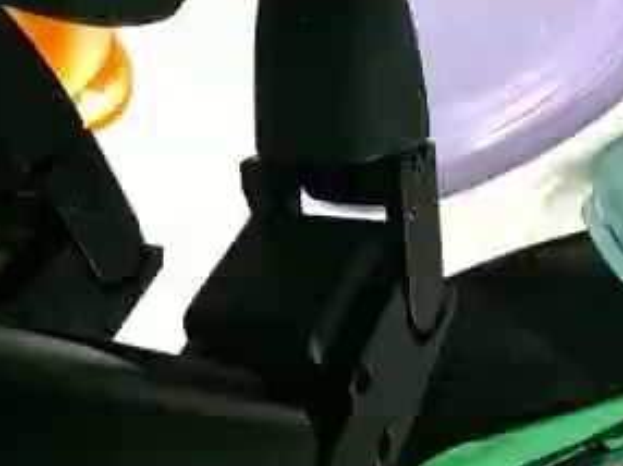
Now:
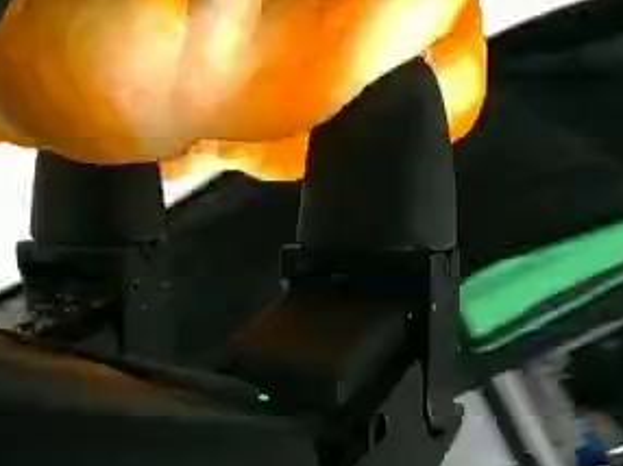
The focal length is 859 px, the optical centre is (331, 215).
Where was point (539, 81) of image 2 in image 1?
[497, 281]
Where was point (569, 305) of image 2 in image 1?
out of view
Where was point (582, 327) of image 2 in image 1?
out of view
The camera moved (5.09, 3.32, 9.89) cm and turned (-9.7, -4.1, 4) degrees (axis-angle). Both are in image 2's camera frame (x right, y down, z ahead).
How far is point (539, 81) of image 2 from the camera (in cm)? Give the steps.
In image 1: (497, 281)
Lens distortion: small
Corrected for the turn = (497, 281) rotated by (9.7, 4.1, -4) degrees = (562, 121)
Disparity in y = 121 - 81 = 40 px
Pixels from centre = 121 - 215 = -94 px
Depth = (focal length × move down - pixels from centre × move ahead) / disparity = (859 × 3.32 - (-94) × 9.89) / 40 = (2851.88 - (-929.66)) / 40 = 3781.54 / 40 = 94.5 cm
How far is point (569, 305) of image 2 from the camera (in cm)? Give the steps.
In image 1: out of view, so can't triangulate
Depth by eye ≈ 129.4 cm
